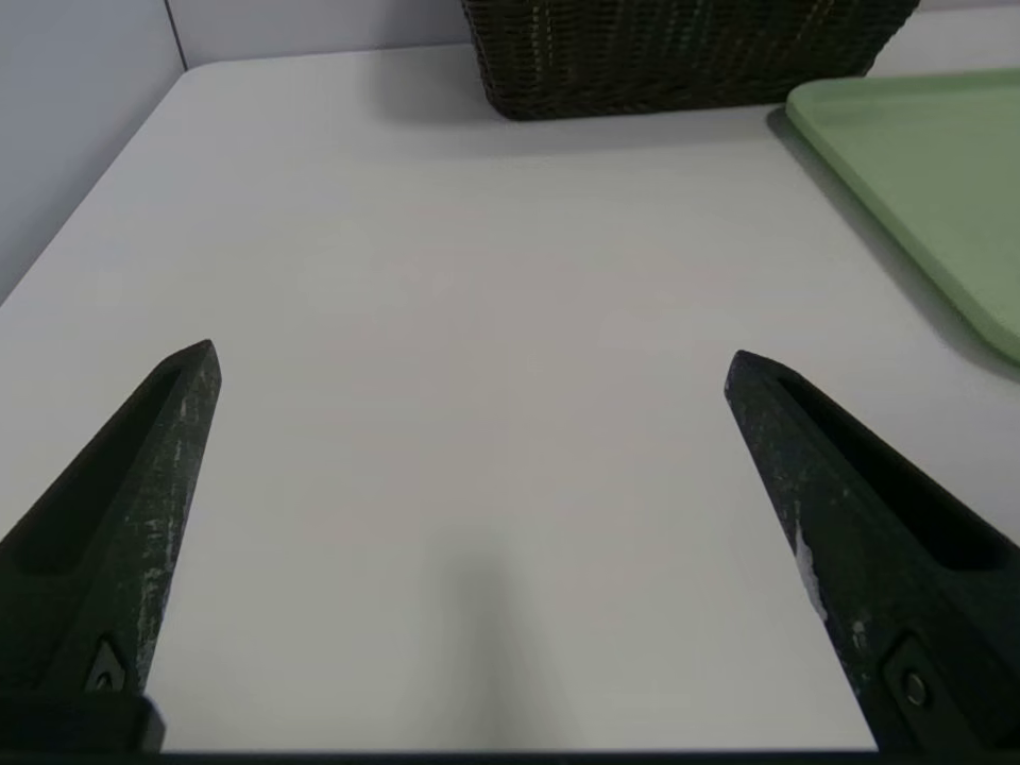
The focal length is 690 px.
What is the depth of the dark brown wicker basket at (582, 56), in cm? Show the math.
Actual size ≈ 23.8 cm
Edges: (478, 60), (872, 60)
Apparent size = 872 - 478 = 394 px
Depth = focal length * actual size / apparent size = 690 * 23.8 / 394 = 41.7 cm
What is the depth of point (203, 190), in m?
0.409
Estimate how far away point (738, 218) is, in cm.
33.9
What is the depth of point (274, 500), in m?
0.233
